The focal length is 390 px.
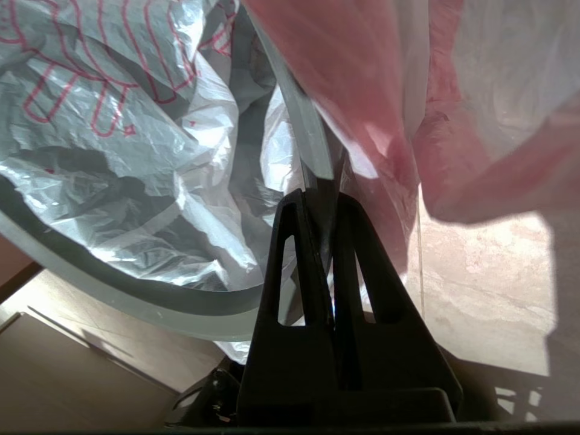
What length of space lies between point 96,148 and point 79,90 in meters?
0.032

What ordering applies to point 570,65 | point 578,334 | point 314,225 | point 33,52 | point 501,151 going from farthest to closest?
point 578,334, point 501,151, point 570,65, point 33,52, point 314,225

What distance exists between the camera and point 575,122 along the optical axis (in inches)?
12.92

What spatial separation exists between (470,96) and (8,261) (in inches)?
27.82

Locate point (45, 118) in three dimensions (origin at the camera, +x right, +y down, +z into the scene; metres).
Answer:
(-0.135, -0.055, 0.215)

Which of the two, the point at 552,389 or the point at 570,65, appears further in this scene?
the point at 552,389

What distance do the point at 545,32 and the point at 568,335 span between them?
33.7cm

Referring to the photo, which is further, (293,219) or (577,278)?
(577,278)

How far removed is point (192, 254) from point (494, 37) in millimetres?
303

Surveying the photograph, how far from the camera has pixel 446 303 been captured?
1.641ft

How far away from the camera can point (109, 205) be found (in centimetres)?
22.4

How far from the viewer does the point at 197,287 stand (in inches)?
8.36

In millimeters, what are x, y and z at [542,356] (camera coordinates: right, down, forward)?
(313, 173, 480)

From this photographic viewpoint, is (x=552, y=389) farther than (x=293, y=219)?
Yes

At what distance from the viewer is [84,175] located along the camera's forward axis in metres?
0.223

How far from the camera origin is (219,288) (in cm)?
21.0

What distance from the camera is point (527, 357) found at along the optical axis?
492 mm

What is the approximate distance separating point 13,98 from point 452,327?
1.713 ft

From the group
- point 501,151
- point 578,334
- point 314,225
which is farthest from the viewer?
point 578,334

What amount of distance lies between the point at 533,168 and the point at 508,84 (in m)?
0.082

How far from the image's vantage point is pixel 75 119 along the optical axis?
218 millimetres

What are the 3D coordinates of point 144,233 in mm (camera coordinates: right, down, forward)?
(-83, 9, 222)

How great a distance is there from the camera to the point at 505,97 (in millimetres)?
344
